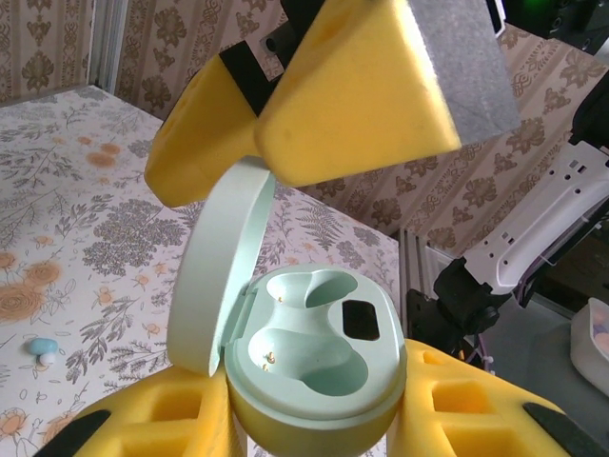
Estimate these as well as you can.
From the camera's point of view, which is nearer: the charging case at (314, 371) or pixel (568, 282)?
Answer:
the charging case at (314, 371)
In this picture, how far from the camera is pixel (303, 226)? (in mm)
Answer:
roughly 674 mm
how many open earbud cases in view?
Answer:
just one
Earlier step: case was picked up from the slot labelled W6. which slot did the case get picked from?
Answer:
It was picked up from slot W6.
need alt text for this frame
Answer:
Yellow gripper fingers around an open, empty mint-green earbud case above a floral-print surface.
closer one? pixel (125, 36) / pixel (199, 430)
Answer:
pixel (199, 430)
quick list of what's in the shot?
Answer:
mint earbud case, yellow gripper fingers, floral-print surface, small blue and white item, patterned wallpaper, white robot arm part, pale bin
How far is pixel (206, 166) from me, looking through this camera? (in mm)
Answer:
roughly 143 mm
